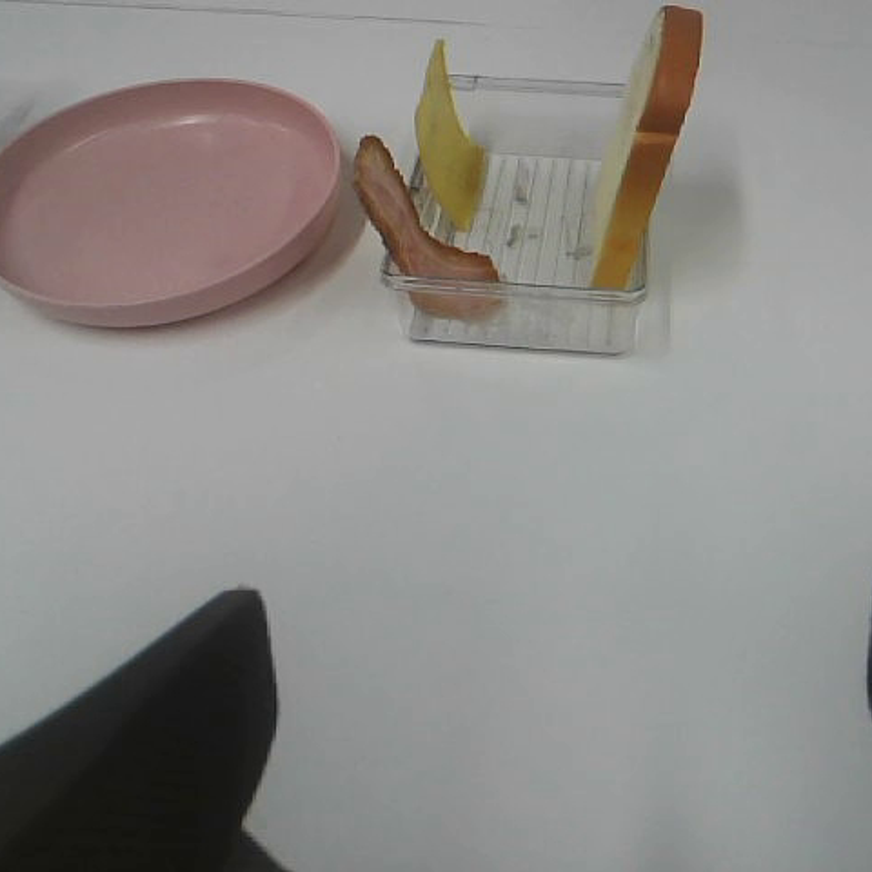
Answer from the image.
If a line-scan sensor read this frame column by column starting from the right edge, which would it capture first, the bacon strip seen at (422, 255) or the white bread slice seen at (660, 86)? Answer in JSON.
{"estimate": "the white bread slice"}
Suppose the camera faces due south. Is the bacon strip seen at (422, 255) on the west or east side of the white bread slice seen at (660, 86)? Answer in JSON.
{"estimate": "east"}
